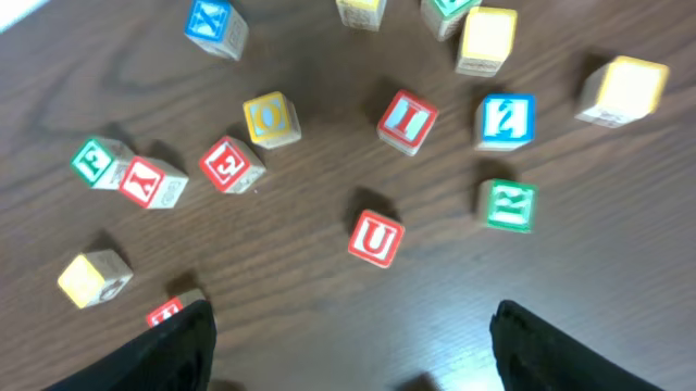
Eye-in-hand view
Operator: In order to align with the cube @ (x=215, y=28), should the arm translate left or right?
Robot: left
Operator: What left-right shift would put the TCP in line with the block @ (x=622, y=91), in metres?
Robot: right by 0.169 metres
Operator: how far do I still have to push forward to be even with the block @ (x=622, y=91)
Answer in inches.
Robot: 6.0 inches
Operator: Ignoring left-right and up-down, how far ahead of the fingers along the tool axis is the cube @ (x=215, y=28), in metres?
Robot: 0.212 metres
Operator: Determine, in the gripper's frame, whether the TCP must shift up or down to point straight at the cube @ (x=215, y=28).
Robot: up
